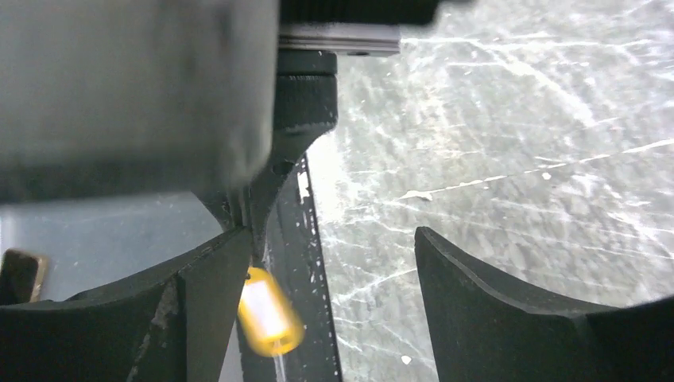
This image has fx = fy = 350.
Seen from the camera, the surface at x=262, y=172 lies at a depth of 5 inches.
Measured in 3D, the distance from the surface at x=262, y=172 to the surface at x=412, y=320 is 12 inches.
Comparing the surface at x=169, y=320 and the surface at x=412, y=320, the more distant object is the surface at x=412, y=320.
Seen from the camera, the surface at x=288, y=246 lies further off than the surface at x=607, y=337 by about 14 inches.
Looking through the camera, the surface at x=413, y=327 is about 15 inches away.
